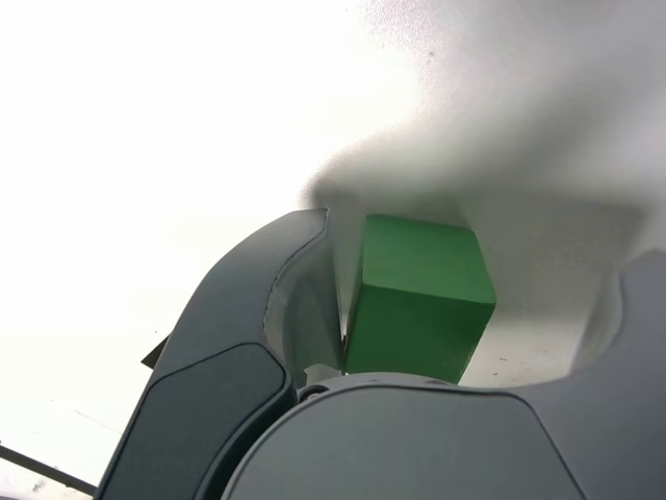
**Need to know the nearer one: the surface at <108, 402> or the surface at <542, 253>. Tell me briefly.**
The surface at <542, 253> sits closer.

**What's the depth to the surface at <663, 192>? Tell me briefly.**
13.1cm.

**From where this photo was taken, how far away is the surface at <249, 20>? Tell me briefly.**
Maybe 11.6cm.

